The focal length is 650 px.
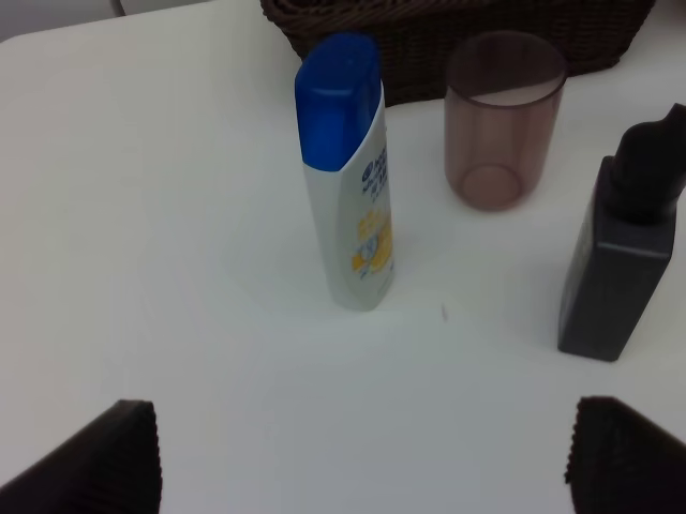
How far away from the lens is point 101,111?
1.782 ft

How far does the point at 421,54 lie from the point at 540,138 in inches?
4.70

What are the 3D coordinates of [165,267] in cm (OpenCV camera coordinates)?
(-12.0, 0.9, 44.6)

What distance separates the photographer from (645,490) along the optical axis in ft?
0.298

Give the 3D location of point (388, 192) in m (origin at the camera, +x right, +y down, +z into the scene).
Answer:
(0.026, -0.034, 0.360)

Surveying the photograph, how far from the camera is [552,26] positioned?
0.458 metres

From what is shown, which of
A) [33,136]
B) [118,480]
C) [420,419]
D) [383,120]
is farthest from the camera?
[33,136]

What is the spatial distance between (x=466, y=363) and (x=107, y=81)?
0.390 metres

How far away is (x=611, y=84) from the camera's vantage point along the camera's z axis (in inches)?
20.01

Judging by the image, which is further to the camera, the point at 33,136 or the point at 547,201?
the point at 33,136

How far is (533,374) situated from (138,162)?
12.89 inches

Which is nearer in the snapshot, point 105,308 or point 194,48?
point 105,308

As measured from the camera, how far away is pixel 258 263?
0.441 meters

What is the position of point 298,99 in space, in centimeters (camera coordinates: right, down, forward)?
(-1.9, -7.0, 29.3)

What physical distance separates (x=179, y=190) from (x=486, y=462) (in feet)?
0.940

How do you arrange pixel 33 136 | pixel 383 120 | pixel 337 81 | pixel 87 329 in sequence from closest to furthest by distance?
pixel 337 81
pixel 383 120
pixel 87 329
pixel 33 136

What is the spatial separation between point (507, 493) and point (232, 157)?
1.000 feet

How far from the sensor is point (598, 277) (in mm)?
314

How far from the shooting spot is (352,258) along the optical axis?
0.364m

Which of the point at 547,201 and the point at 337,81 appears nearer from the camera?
the point at 337,81

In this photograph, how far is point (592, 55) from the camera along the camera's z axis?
0.490m

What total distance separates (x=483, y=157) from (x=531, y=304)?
95 mm

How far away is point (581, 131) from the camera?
483mm
